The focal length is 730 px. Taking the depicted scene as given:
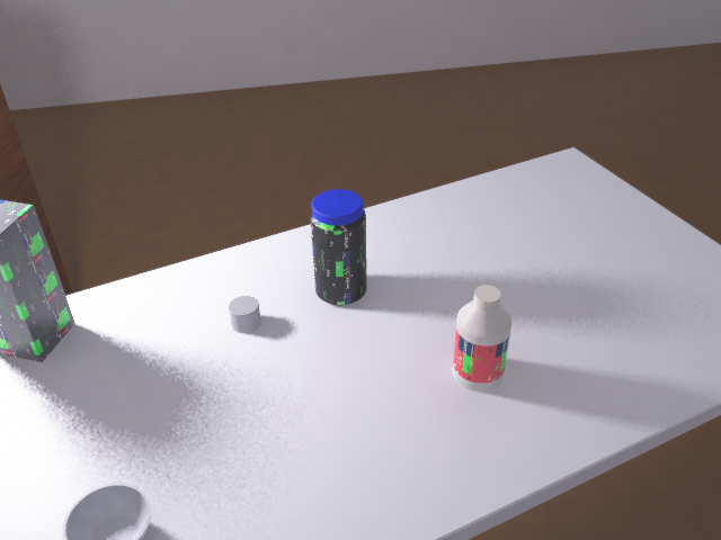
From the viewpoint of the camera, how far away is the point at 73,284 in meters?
2.33

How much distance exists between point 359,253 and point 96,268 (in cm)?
166.6

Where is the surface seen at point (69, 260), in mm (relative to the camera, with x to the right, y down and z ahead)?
(-968, -32, 2427)

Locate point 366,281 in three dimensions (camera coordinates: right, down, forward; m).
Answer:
(0.009, 0.017, 1.027)

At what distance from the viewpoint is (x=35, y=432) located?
0.85 m

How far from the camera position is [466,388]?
0.89 metres

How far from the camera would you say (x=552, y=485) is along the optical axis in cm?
78.5

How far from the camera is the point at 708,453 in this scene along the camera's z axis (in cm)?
178.2

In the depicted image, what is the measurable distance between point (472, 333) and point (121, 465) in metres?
0.42

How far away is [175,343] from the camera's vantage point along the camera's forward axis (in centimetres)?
96.1

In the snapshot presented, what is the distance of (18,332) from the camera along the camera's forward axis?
2.984 feet

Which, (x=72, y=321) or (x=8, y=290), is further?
(x=72, y=321)

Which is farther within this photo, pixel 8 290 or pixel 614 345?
pixel 614 345

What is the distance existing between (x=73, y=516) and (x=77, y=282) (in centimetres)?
172.8

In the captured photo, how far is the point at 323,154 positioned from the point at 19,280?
2.15 m

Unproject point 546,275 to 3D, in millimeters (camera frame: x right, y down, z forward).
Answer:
(271, 7, 1061)

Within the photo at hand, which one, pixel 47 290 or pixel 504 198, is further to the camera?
pixel 504 198

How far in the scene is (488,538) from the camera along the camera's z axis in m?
1.61

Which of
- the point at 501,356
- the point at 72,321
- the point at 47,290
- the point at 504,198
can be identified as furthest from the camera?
the point at 504,198

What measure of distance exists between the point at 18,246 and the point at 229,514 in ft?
1.31

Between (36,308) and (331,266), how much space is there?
374 millimetres

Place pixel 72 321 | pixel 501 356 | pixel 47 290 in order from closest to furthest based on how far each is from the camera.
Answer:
pixel 501 356, pixel 47 290, pixel 72 321

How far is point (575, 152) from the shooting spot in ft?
4.38
